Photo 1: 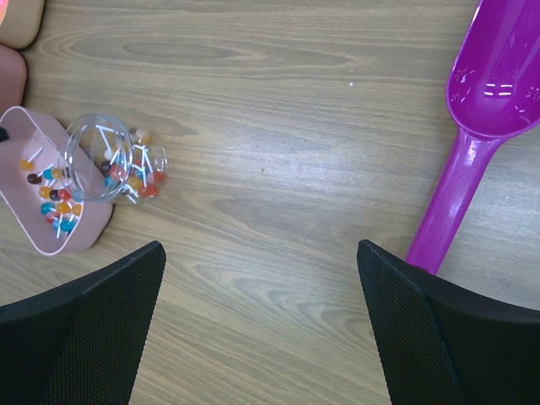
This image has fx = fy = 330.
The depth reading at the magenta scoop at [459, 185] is 205 mm.
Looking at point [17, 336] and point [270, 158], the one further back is point [270, 158].
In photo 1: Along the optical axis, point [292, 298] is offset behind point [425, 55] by 37 mm.
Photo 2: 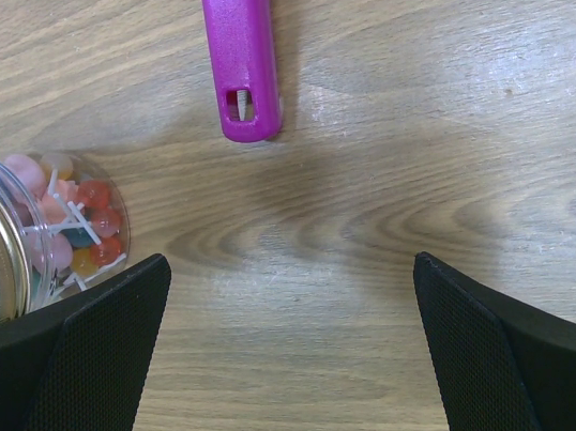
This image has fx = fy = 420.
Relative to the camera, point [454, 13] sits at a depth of 153 mm.
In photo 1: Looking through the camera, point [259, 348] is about 296 mm away.
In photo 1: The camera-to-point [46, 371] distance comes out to 72 mm.
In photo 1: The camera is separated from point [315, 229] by 278 mm.
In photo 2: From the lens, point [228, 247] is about 204 mm away.
